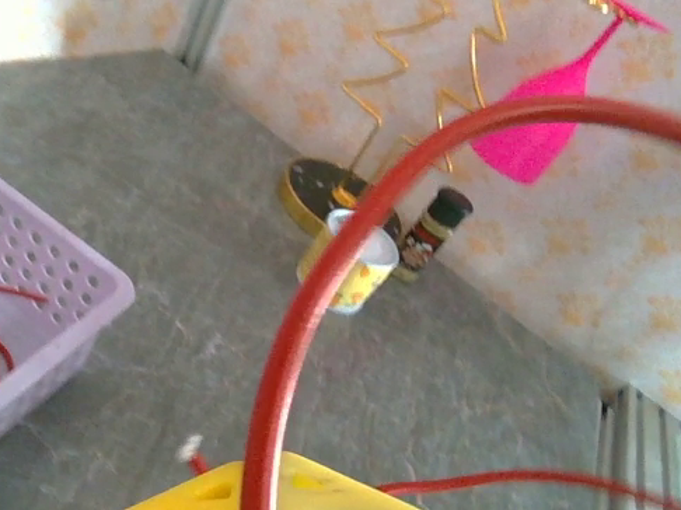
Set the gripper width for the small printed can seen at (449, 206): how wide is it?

Around 0.034 m across.

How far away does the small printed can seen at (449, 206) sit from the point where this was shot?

Somewhere near 0.547 m.

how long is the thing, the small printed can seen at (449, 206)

Estimated 0.108 m.

